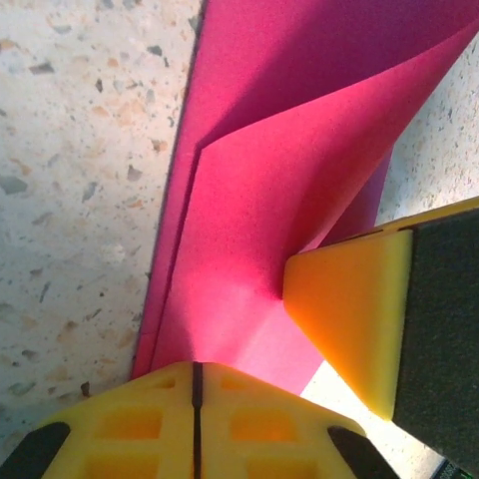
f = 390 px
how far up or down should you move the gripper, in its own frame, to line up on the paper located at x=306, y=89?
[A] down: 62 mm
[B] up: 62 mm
B
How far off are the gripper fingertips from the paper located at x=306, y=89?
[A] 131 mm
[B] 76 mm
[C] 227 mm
B
